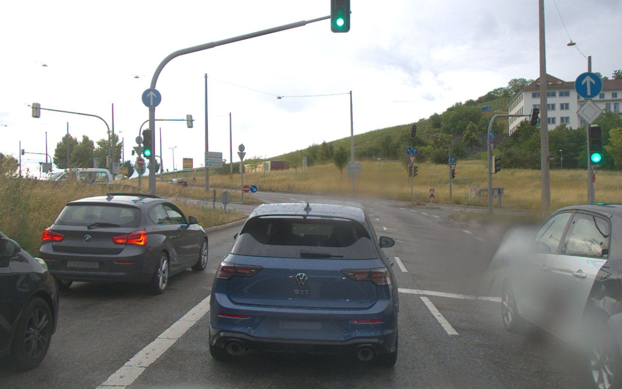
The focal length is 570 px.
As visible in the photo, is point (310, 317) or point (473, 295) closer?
point (310, 317)

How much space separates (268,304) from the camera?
4.77m

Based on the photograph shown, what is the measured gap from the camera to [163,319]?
7.06 meters

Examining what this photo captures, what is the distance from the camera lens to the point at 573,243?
219 inches

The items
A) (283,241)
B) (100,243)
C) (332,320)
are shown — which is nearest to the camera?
(332,320)

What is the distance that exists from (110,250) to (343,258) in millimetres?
4530

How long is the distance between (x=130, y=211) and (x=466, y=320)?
4.94 metres

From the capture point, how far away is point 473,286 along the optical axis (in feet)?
34.8

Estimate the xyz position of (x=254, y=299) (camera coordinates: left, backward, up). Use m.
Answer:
(0.47, -4.79, -0.83)

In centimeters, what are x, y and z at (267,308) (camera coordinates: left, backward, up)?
(36, -476, -90)

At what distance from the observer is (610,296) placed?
4.64 meters

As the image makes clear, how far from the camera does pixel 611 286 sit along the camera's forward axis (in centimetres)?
461

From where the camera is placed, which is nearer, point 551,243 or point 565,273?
point 565,273

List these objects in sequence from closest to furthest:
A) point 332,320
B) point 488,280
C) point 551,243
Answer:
point 332,320 < point 551,243 < point 488,280

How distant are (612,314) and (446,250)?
12.5 metres

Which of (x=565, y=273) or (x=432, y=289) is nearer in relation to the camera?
(x=565, y=273)

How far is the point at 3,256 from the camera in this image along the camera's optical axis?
4.49m

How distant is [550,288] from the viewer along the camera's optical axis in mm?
5826

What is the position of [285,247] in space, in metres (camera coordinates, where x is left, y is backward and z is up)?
(0.21, -4.74, -0.42)

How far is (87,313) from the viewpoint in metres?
7.44

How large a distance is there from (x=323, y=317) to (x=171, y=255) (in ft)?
15.8

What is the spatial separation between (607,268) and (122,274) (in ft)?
20.0

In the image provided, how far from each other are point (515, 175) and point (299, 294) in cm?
7728
